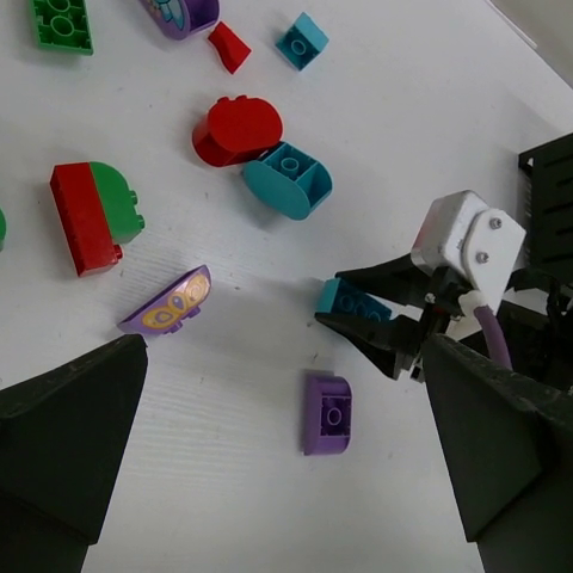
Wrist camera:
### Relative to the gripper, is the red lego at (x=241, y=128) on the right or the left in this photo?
left

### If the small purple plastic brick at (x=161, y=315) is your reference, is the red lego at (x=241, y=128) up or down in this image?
up

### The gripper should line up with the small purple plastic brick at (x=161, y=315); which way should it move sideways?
left

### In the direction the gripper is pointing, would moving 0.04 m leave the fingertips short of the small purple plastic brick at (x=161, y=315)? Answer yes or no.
yes

